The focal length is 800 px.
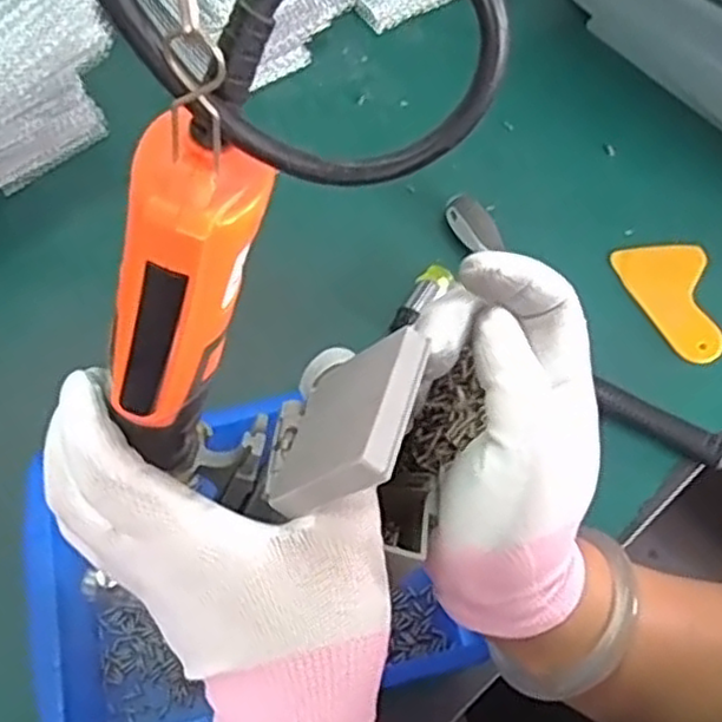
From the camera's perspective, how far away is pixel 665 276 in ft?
1.97

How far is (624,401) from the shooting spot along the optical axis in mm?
550

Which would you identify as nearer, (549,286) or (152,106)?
(549,286)

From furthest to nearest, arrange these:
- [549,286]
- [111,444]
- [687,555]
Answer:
[687,555] → [549,286] → [111,444]

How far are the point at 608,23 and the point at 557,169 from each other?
0.14 m

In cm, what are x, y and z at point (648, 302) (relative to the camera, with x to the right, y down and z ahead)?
(21.4, -4.3, 59.2)

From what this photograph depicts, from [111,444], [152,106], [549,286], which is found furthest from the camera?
[152,106]

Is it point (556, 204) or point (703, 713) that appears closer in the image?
point (703, 713)

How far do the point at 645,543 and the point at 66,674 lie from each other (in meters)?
1.01

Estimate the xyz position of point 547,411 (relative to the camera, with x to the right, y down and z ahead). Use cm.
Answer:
(6.7, 1.8, 28.5)

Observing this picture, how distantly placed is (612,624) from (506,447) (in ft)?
0.36

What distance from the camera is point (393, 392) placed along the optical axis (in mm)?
258

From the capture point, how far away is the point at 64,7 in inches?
18.37

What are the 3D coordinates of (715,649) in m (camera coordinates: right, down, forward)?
(0.165, 0.134, 0.368)

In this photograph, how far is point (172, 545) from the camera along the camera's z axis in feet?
0.87

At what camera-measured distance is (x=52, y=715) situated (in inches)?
16.29

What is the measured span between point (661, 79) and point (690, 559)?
80.0 centimetres

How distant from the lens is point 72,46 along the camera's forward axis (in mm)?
477

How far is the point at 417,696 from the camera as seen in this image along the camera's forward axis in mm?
471

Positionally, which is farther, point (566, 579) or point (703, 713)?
point (703, 713)

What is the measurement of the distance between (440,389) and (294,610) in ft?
0.33

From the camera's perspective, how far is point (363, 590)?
0.27 m

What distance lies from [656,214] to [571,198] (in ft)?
0.22
